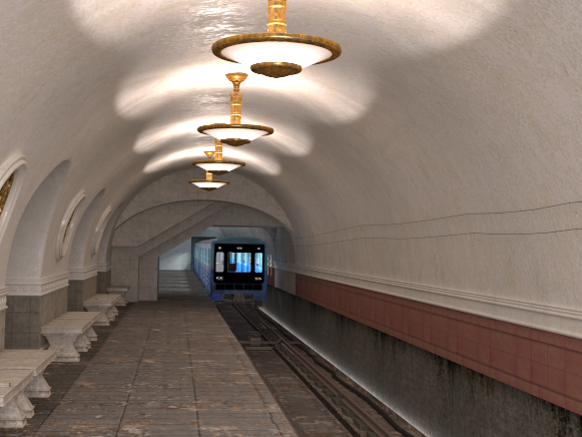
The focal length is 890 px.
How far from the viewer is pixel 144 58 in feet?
31.1

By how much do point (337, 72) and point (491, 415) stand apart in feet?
14.5

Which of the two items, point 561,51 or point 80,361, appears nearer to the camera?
point 561,51

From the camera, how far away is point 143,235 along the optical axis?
2654 cm

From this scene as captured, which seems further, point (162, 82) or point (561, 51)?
point (162, 82)

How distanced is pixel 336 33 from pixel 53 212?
589 cm

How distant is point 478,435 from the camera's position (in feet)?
36.0

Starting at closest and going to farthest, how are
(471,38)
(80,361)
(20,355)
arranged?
(471,38)
(20,355)
(80,361)

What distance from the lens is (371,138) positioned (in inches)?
492

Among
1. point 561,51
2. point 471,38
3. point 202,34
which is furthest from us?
point 202,34

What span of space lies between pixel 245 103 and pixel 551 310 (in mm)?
6847

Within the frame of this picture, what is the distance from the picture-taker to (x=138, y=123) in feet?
44.8

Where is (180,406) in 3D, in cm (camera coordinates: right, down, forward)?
(-120, 204, 971)

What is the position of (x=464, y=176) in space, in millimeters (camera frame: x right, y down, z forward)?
(1973, -476, 10158)

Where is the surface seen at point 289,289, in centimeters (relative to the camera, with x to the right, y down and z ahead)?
(-4, 224, 2833)

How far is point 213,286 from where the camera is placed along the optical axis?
109 feet

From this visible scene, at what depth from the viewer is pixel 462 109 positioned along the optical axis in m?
8.93

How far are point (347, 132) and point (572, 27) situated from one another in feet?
23.4

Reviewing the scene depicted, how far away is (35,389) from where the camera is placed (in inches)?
397

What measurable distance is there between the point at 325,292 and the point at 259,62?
15.3 m

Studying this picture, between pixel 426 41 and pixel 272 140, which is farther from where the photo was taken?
pixel 272 140

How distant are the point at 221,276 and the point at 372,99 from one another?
23.1 metres

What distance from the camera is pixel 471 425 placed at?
36.9 ft
